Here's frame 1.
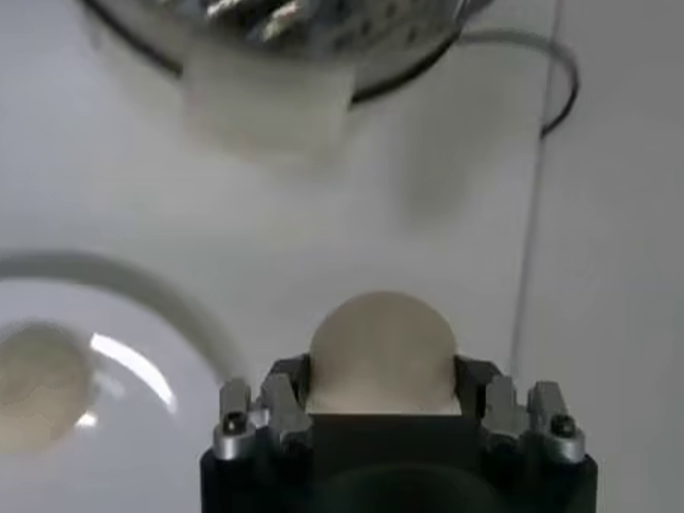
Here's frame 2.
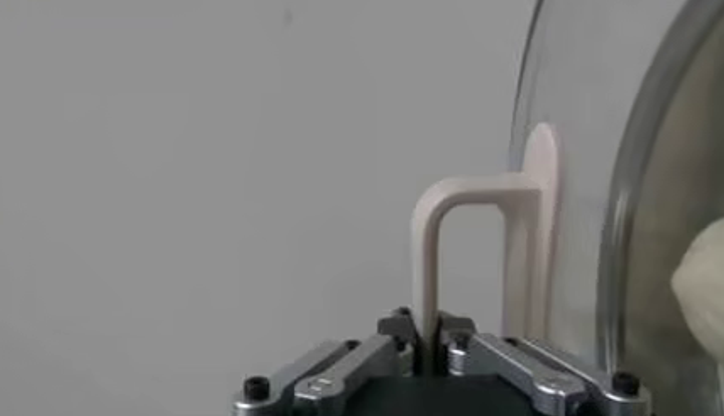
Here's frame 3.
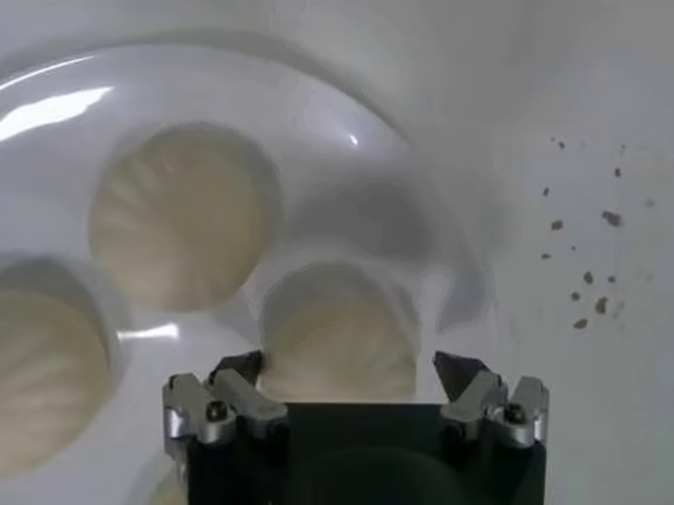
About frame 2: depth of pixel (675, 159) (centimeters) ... 30.9
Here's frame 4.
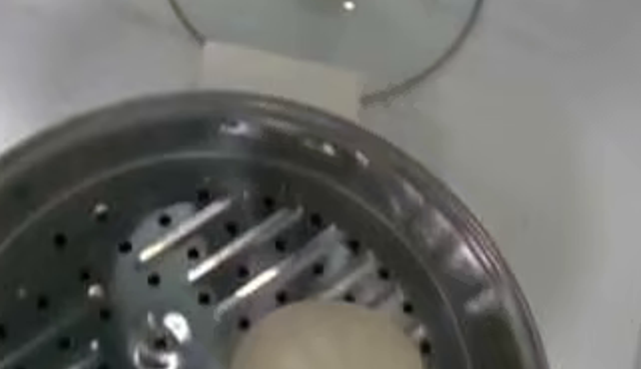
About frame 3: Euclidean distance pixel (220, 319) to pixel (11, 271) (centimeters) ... 9.9
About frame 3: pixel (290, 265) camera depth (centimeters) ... 24.1
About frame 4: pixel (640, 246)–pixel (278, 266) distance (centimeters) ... 36.1
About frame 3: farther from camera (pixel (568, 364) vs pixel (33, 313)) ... pixel (568, 364)
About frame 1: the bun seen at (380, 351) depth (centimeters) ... 23.0
